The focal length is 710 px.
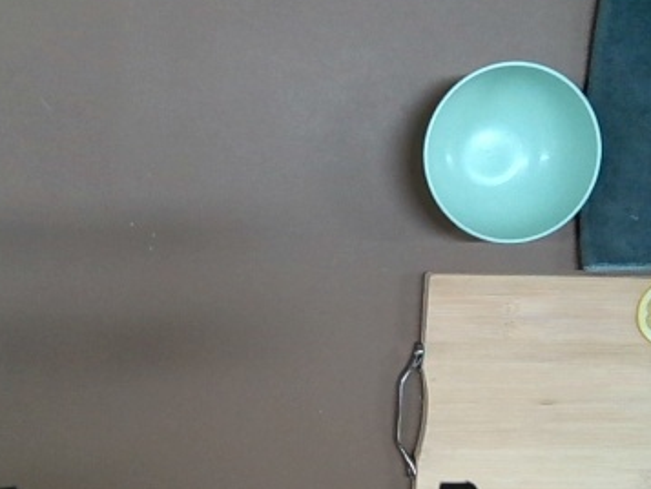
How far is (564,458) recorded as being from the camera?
60.9 centimetres

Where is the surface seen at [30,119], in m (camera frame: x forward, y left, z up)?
(0.541, 0.233, 0.099)

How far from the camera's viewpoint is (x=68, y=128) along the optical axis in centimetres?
54.5

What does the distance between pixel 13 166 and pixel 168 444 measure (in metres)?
0.26

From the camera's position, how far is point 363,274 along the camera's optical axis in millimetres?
583

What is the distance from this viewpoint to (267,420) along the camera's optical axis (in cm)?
59.1

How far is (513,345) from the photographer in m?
0.59

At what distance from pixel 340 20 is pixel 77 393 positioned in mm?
370

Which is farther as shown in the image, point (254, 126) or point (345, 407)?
point (345, 407)

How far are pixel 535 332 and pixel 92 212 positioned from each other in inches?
14.73

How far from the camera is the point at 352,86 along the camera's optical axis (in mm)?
563

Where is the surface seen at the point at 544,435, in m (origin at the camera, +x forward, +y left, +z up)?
(0.605, -0.183, -0.160)

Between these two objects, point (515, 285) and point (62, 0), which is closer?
point (62, 0)

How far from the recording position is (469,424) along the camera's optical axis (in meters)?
0.60

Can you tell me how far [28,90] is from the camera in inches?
21.17

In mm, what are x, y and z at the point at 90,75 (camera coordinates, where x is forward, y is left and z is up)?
(541, 185, 132)

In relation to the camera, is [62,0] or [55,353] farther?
[55,353]

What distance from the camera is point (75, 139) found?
54.6cm

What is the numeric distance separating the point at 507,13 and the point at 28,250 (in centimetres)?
42.8

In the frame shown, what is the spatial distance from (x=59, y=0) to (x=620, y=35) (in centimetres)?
44.4

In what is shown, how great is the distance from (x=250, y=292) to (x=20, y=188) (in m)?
0.20
